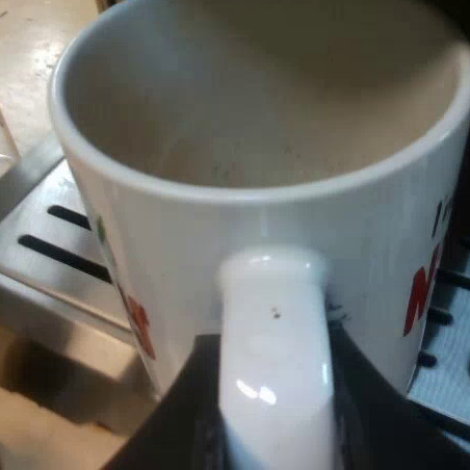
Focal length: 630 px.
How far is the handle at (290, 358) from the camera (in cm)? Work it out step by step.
True span ≈ 1.6 cm
Edges: (219, 358), (331, 358)
Span in the image = 331 − 219 = 112 px
Depth = focal length × true span ÷ span in the image = 630 × 1.6 ÷ 112 = 9.0 cm
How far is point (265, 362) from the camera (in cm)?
8.9
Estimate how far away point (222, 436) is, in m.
0.08
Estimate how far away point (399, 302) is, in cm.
13.1
